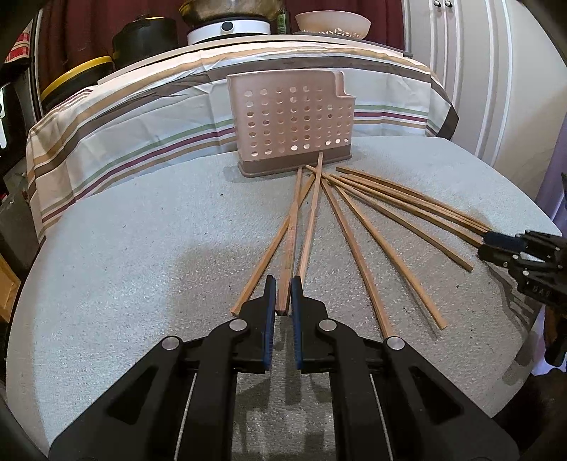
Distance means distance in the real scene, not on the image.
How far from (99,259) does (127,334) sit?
0.398 feet

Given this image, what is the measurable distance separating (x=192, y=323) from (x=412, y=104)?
2.262 ft

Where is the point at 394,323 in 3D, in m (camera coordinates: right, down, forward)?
(0.080, 0.068, 0.134)

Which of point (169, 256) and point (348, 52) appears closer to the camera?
point (169, 256)

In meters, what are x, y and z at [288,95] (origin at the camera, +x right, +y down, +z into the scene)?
(0.006, -0.170, 0.241)

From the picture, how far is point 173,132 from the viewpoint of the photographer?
0.405 metres

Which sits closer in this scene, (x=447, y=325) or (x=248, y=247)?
(x=447, y=325)

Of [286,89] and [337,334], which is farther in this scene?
[286,89]

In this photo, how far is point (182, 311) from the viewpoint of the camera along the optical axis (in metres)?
0.149

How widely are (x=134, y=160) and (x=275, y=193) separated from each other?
391 mm

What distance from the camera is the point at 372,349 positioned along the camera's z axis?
67 millimetres

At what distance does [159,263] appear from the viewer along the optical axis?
0.185 metres

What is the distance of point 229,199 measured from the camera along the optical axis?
25.8 cm

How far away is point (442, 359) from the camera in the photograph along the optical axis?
0.105 m

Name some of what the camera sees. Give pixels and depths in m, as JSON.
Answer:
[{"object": "grey table mat", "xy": [124, 266], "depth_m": 0.182}, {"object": "perforated holder", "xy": [291, 121], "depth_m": 0.267}]

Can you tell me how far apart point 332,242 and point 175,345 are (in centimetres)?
16.2

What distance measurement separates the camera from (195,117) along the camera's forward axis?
1.307 feet

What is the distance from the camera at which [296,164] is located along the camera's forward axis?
31.0 centimetres
